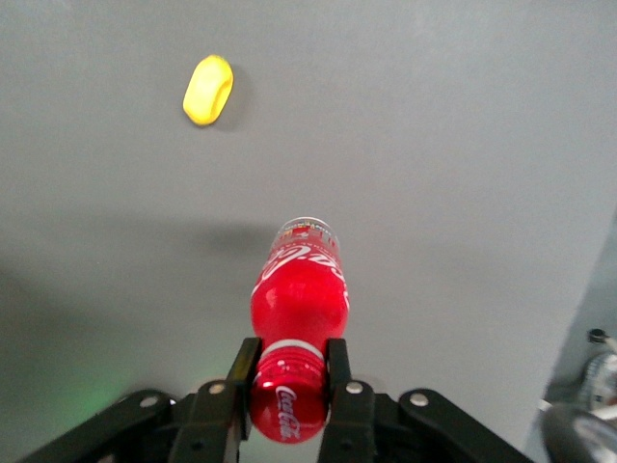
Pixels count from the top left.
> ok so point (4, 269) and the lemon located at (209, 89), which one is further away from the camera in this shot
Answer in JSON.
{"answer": "point (4, 269)"}
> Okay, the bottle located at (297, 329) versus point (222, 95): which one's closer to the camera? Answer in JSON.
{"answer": "bottle located at (297, 329)"}
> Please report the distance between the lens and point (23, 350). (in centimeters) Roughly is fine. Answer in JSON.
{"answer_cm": 58}
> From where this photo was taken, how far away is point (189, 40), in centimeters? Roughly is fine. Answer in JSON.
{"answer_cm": 46}
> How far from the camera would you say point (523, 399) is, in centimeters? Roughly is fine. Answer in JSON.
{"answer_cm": 65}
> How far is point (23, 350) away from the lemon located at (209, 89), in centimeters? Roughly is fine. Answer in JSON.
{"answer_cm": 51}
